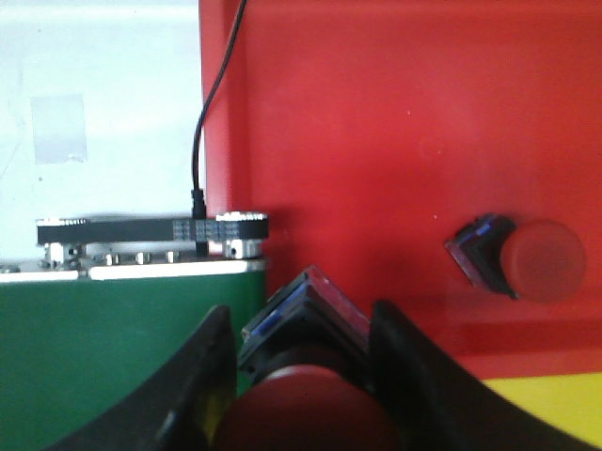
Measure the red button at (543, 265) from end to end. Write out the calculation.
Physical size ≈ 3.8 cm
Edge pixels: (543, 220), (543, 301)
Apparent size = 301 − 220 = 81 px
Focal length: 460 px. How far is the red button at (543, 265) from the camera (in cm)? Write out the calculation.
Distance = focal length × physical size ÷ apparent size = 460 × 3.8 ÷ 81 = 21.6 cm
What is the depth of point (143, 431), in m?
0.07
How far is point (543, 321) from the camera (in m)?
0.28
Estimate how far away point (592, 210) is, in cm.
29.1
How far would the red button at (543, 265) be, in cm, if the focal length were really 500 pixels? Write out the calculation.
Distance = focal length × physical size ÷ apparent size = 500 × 3.8 ÷ 81 = 23.5 cm
